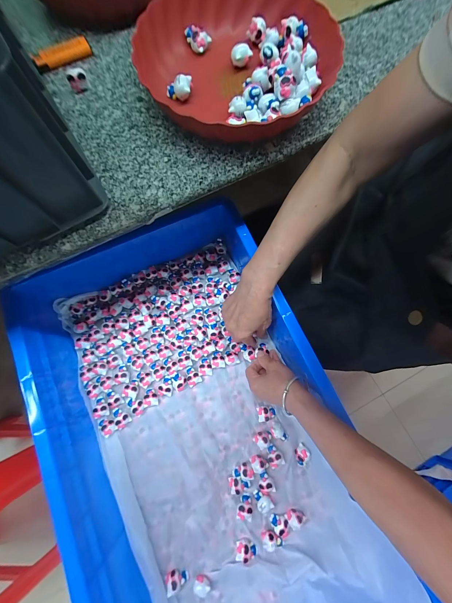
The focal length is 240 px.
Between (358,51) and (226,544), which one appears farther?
(226,544)

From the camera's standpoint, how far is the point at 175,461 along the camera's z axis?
0.416 m

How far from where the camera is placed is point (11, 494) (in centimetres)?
54.4

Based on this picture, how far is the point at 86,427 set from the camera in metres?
0.418

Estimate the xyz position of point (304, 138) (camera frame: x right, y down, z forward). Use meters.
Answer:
(0.101, -0.210, 0.309)

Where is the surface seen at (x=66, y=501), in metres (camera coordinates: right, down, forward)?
(-0.207, 0.260, 0.311)

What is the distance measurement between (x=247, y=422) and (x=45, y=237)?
0.414 metres

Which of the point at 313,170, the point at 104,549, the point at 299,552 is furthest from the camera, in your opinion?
the point at 299,552

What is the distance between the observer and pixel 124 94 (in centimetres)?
32.6

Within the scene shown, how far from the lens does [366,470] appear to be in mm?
242

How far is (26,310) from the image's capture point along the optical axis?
42.6 cm

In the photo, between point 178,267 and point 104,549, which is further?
point 178,267

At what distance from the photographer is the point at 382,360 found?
39.6cm

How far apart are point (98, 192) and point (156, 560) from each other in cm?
55.1

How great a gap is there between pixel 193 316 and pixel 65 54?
43.7 centimetres

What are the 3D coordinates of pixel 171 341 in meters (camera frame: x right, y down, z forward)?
(-0.105, 0.075, 0.456)

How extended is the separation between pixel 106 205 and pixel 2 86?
0.423 feet

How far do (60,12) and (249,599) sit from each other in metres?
0.960

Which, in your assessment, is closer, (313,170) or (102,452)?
(313,170)

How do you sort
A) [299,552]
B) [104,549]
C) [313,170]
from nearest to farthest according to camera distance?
[313,170]
[104,549]
[299,552]

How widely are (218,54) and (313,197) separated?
271mm

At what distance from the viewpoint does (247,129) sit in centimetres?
25.6

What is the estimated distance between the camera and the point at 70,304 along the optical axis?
0.463 meters
